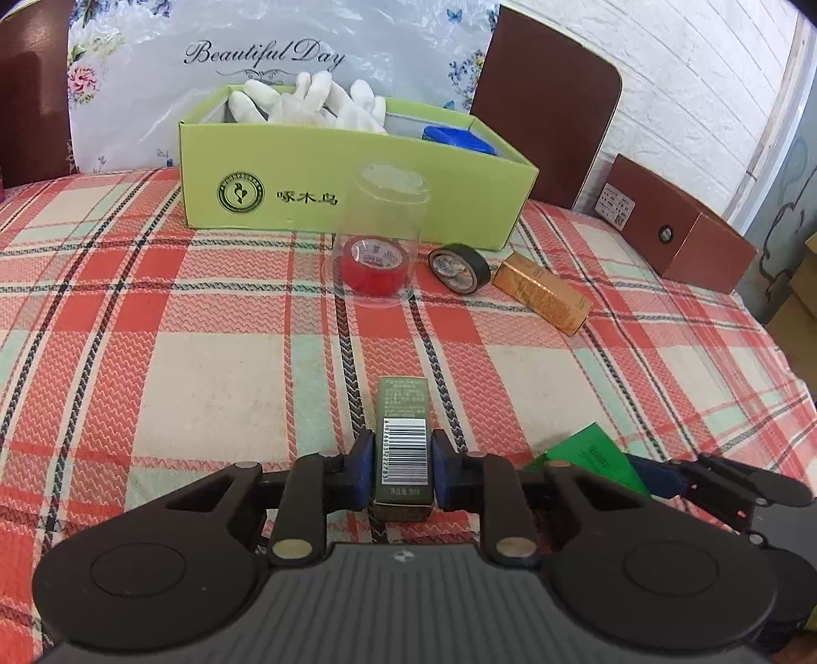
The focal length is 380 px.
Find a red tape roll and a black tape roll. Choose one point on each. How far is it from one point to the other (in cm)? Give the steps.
Red tape roll: at (373, 261), depth: about 23.7 cm
Black tape roll: at (457, 266), depth: about 26.8 cm
Gap in the image plane: about 5.8 cm
Depth gap = 26.8 - 23.7 = 3.1 cm
Distance = sqrt(gap in the image plane^2 + depth gap^2) = sqrt(5.8^2 + 3.1^2) = 6.6 cm
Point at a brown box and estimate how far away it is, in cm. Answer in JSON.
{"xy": [679, 230], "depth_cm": 37.7}
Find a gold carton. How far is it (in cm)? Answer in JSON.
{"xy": [544, 294], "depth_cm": 28.0}
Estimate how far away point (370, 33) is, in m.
0.294
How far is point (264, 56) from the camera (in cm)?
28.6
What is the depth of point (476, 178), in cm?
27.0
